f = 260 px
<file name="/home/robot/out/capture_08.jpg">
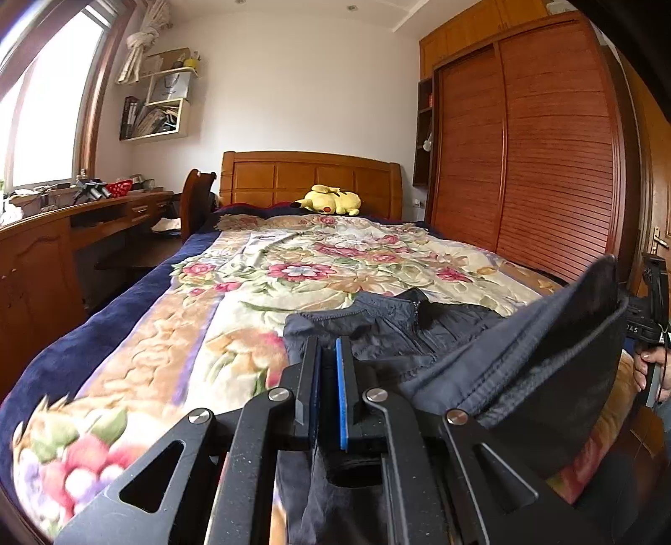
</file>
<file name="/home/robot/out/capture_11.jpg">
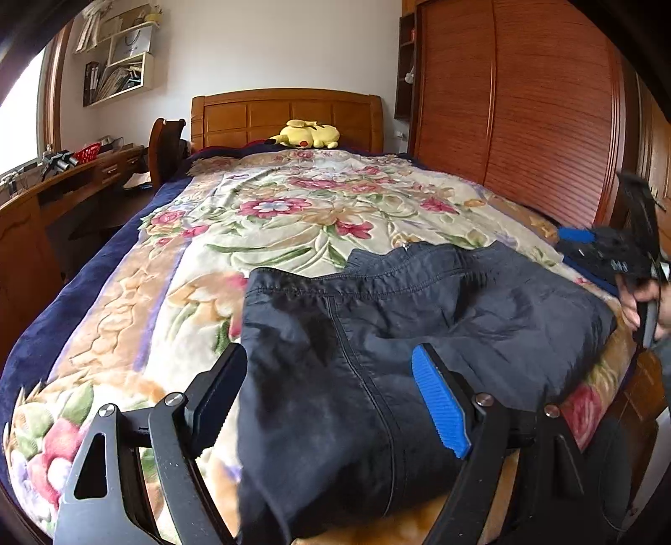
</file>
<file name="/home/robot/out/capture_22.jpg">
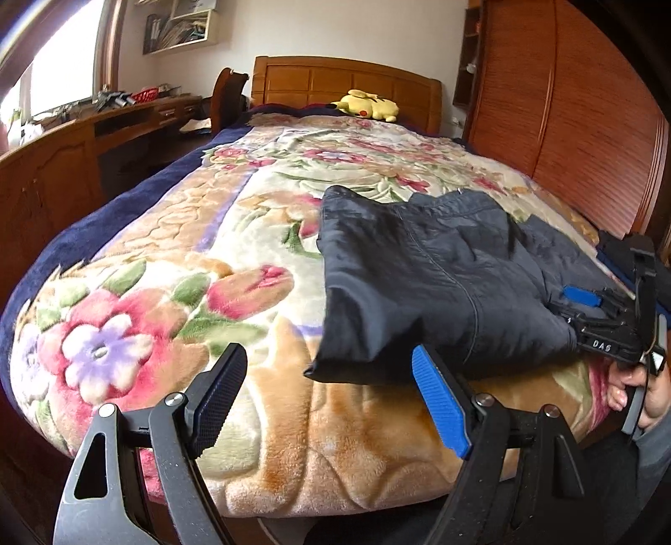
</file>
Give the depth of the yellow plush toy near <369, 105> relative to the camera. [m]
1.37
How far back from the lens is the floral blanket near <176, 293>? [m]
0.21
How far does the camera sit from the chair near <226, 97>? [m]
0.93
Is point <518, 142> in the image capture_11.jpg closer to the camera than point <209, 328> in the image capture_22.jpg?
No.
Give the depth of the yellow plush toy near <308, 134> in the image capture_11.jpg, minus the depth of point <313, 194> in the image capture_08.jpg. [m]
-0.23
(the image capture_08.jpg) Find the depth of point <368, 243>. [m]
1.24
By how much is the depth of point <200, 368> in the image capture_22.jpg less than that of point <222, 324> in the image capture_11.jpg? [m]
0.15
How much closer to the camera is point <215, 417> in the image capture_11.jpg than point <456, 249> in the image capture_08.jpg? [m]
1.00
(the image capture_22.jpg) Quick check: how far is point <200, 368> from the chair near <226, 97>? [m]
1.29
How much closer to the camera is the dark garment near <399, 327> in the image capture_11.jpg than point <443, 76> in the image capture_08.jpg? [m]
1.10
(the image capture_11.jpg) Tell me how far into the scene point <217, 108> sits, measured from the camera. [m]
1.35
